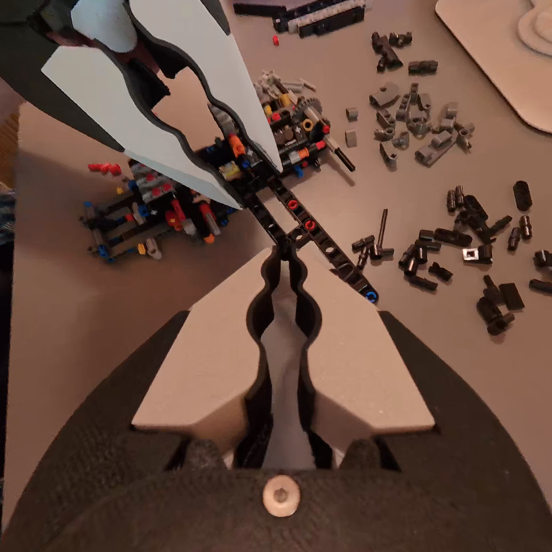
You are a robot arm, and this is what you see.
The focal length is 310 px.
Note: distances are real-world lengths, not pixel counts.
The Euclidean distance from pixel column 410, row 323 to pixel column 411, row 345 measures 0.11 m.
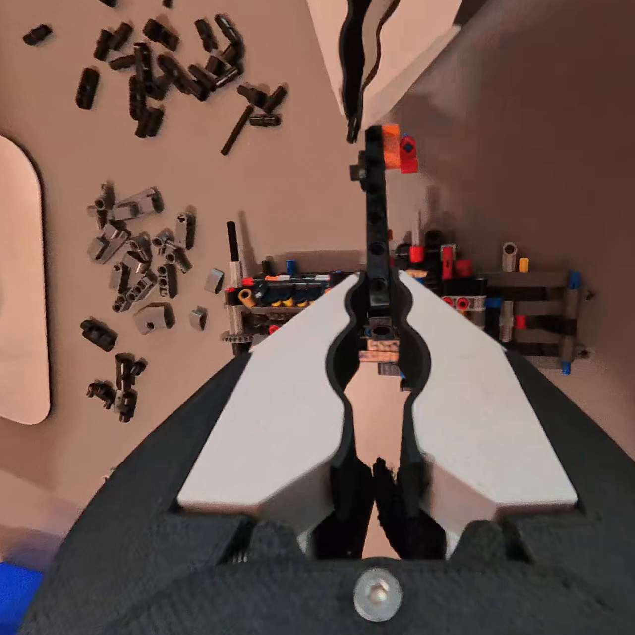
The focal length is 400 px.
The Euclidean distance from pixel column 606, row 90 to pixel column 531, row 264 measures 0.09 m.
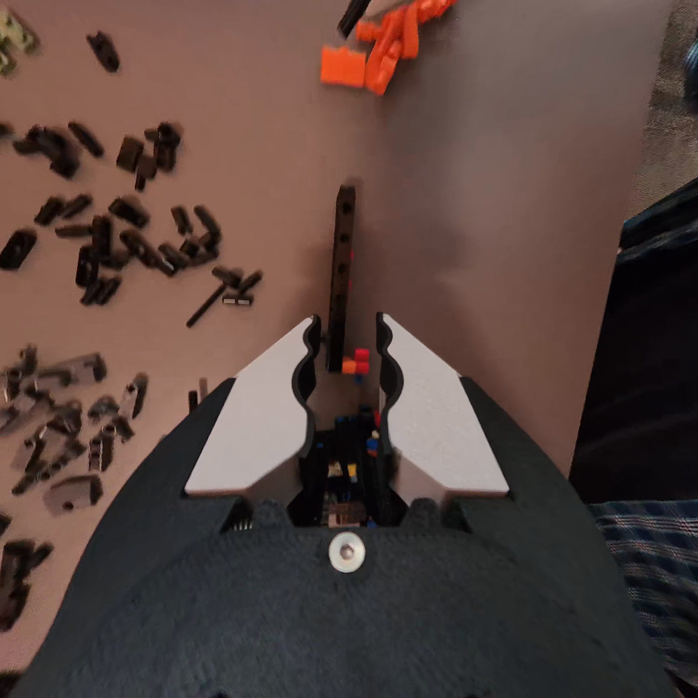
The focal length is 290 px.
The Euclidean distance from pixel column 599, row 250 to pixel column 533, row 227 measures 0.06 m.
